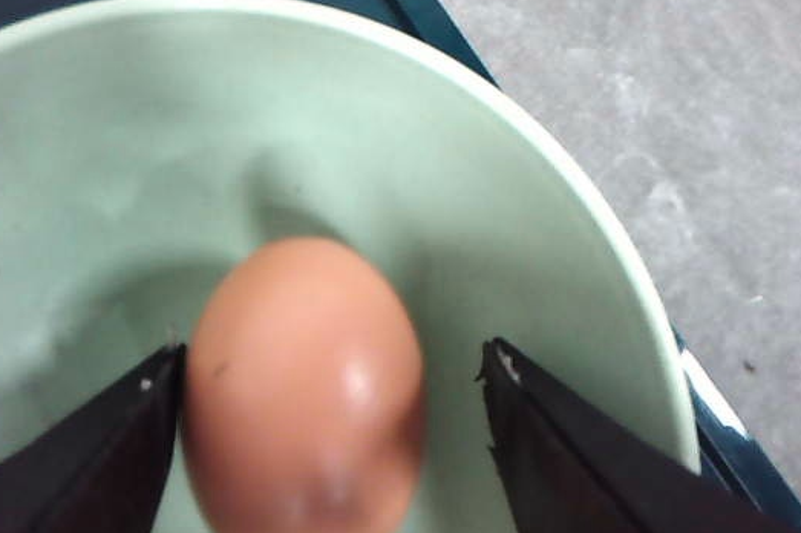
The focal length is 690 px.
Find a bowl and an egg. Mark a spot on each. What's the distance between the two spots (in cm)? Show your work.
Bowl: at (51, 195), depth ≈ 12.4 cm
Egg: at (302, 418), depth ≈ 10.5 cm
Gap in the image plane ≈ 5.7 cm
Depth gap = 12.4 - 10.5 = 1.9 cm
Total distance = sqrt(gap in the image plane^2 + depth gap^2) = sqrt(5.7^2 + 1.9^2) = 6.0 cm
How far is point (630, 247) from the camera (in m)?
0.106
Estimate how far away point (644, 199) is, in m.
0.182
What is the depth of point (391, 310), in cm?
12.0
